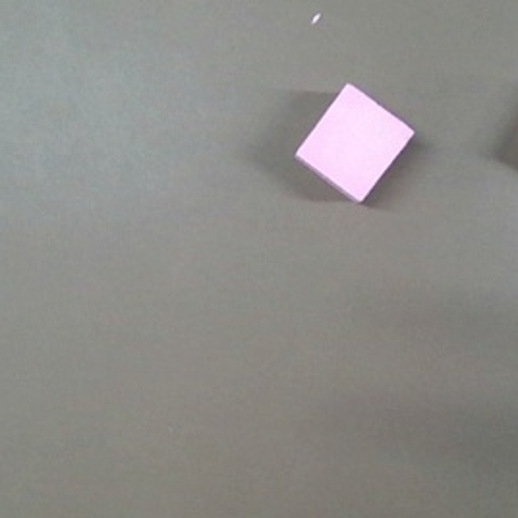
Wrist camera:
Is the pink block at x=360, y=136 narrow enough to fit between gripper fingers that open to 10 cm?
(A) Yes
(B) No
A
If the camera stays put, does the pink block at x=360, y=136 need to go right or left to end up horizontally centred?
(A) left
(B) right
A
